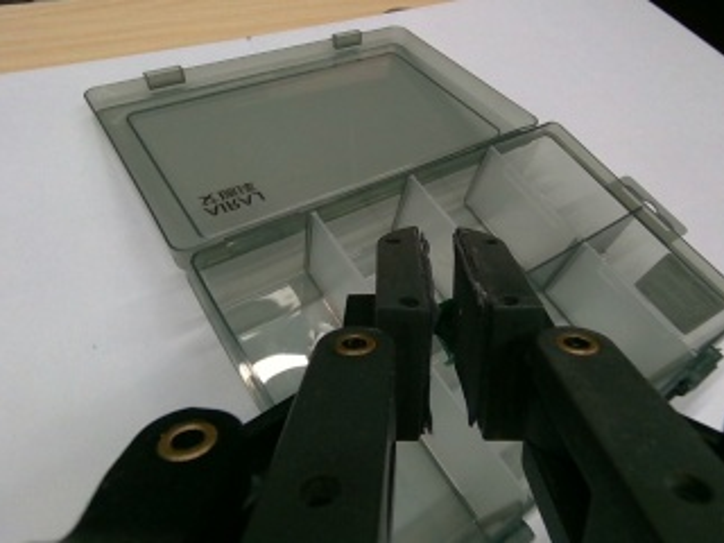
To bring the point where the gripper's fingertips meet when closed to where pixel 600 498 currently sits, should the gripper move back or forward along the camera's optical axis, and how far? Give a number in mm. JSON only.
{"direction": "back", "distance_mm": 61}

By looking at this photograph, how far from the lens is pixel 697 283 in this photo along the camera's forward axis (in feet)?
0.69

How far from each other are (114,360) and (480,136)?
0.21 metres

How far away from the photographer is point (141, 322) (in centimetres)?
20.3

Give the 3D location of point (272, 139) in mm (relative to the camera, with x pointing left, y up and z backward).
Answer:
(47, 70, -266)

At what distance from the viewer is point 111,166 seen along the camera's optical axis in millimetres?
246

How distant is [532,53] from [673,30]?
0.18 metres

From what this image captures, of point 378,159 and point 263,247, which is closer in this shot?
point 263,247

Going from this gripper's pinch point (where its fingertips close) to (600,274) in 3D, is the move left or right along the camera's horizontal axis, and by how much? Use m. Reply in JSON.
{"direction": "right", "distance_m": 0.083}

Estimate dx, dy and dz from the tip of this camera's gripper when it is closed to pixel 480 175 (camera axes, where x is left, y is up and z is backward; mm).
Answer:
(-40, 50, -131)

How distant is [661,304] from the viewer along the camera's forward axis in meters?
0.23

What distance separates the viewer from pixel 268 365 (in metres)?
0.20

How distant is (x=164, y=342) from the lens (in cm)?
19.9

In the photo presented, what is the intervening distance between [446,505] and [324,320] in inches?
3.44

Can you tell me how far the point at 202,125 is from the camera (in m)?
0.26

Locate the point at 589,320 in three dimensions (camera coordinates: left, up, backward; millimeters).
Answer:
(-105, -22, -217)

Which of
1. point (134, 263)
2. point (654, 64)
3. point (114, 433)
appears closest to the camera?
point (114, 433)

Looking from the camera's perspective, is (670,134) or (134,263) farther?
(670,134)

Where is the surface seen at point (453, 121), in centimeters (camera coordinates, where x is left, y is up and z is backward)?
(-5.5, 8.9, -28.8)

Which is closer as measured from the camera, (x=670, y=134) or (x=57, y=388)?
(x=57, y=388)

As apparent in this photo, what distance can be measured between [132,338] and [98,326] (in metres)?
0.01

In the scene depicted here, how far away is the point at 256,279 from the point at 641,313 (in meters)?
0.16

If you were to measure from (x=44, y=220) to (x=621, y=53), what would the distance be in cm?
41.9

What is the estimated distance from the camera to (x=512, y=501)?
14.5 cm

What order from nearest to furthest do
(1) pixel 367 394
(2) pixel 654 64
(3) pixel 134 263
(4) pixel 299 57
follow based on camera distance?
1. (1) pixel 367 394
2. (3) pixel 134 263
3. (4) pixel 299 57
4. (2) pixel 654 64

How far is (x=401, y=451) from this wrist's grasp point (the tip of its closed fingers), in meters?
0.10

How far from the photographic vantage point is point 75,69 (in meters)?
0.28
